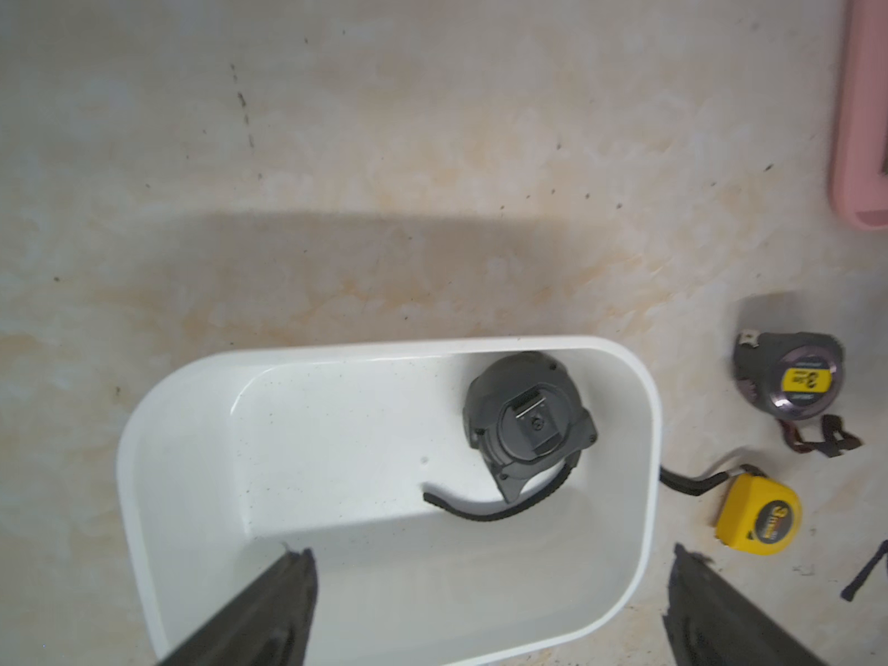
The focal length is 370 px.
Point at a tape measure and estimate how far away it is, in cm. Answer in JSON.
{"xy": [528, 426], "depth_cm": 20.6}
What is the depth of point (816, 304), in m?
0.294
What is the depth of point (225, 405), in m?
0.199
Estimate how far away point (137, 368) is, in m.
0.191
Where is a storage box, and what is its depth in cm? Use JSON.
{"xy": [178, 461], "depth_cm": 16.6}
